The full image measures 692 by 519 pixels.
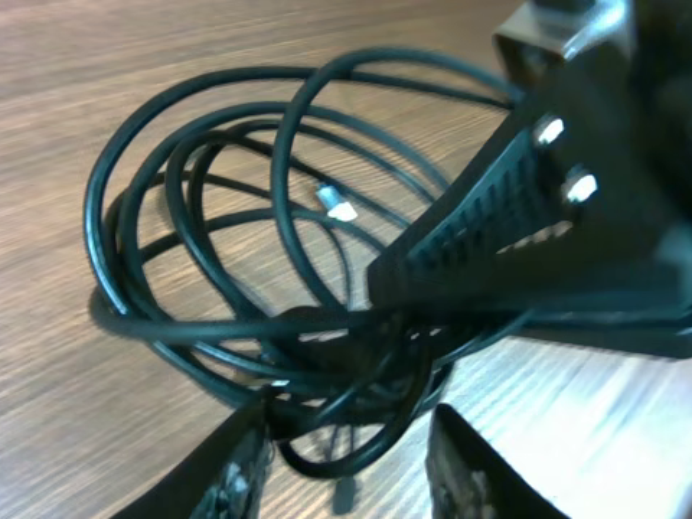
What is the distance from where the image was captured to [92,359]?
0.248 meters

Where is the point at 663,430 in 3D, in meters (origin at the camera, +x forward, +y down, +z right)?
(0.373, 0.139, 0.260)

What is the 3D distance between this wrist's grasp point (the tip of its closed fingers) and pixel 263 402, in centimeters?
1.8

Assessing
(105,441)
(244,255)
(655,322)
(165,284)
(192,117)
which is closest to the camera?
(655,322)

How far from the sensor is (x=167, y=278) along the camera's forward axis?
10.93 inches

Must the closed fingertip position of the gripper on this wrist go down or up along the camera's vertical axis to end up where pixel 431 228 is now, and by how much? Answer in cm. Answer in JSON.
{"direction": "up", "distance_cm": 4.2}

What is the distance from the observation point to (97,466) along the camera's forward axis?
0.761 feet

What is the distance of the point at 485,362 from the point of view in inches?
13.17

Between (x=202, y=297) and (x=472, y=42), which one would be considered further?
(x=472, y=42)

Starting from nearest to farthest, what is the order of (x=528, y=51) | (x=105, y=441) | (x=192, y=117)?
(x=528, y=51), (x=105, y=441), (x=192, y=117)

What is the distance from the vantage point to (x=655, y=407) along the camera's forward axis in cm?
37.9

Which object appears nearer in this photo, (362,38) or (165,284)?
(165,284)

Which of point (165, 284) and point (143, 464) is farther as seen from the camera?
point (165, 284)

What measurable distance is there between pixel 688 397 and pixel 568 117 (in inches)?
16.16

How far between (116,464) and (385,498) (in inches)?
5.91

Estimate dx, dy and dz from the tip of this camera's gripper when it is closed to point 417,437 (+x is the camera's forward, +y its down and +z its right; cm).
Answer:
(20.1, 8.0, 4.5)

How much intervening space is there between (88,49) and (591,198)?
0.339 meters

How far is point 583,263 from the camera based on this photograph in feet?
0.290

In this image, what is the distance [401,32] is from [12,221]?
35.0 cm

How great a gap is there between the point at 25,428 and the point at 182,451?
75mm

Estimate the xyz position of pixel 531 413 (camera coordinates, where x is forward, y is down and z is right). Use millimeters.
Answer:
(334, 111, 134)

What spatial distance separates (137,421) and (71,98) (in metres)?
0.204

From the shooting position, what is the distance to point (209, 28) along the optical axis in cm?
35.6

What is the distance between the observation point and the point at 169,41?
33.9 centimetres

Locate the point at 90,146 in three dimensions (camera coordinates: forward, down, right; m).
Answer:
(0.291, -0.070, -0.158)

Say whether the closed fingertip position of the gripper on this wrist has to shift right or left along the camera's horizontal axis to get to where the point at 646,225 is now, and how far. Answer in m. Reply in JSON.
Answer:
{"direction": "right", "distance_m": 0.052}

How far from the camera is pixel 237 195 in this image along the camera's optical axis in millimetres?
313
